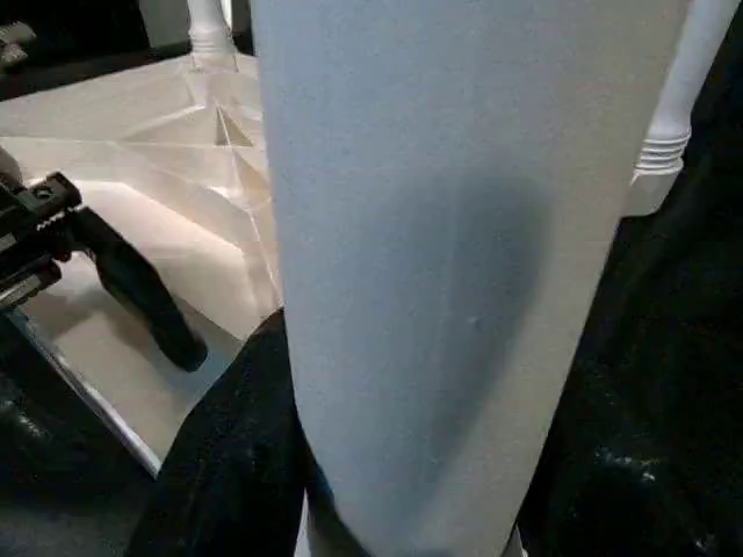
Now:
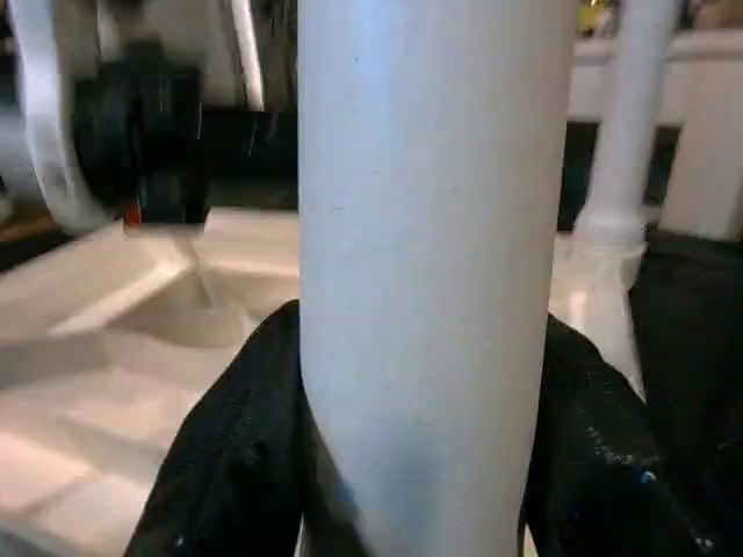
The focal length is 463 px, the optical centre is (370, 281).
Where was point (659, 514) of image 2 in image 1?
on the gripper
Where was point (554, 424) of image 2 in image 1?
on the gripper
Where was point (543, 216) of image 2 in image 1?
on the gripper
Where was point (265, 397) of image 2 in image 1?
on the gripper
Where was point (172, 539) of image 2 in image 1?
on the gripper
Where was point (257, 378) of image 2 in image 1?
on the gripper
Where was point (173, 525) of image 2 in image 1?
on the gripper
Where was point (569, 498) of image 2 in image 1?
on the gripper
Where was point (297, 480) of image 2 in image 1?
on the gripper
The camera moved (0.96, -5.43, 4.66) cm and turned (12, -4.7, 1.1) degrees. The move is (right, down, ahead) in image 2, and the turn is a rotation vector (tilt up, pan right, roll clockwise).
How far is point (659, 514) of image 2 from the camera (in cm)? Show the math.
Same point in image 1: it moves with the camera, so can't triangulate
Depth ≈ 5.6 cm
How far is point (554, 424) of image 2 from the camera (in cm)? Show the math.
Same point in image 1: it moves with the camera, so can't triangulate
Depth ≈ 7.1 cm
